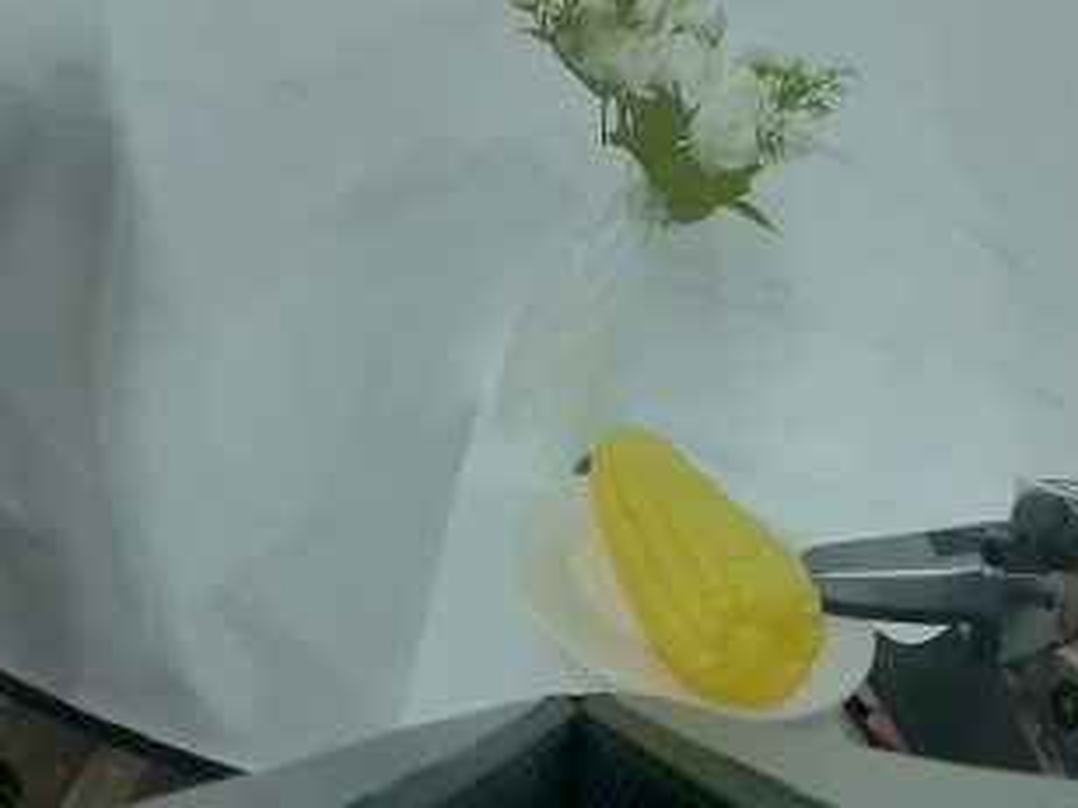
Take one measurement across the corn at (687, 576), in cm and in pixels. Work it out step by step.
Physical span: about 4.6 cm
Opposite edges: (641, 623), (750, 514)
Apparent span = sqrt((750 - 641)^2 + (623 - 514)^2) = 154 px
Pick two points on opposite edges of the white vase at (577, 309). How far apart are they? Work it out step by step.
Physical span: about 17.8 cm
Opposite edges: (539, 473), (604, 197)
Apparent span = sqrt((604 - 539)^2 + (473 - 197)^2) = 284 px
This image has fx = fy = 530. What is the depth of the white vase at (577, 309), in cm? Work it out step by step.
Distance = focal length * physical span / apparent span = 530 * 17.8 / 284 = 33.2 cm
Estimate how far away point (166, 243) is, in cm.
42.0
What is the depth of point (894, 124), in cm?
41.8
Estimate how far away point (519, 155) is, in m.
0.42
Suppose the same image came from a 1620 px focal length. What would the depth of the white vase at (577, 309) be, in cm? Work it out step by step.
Distance = focal length * physical span / apparent span = 1620 * 17.8 / 284 = 101.5 cm
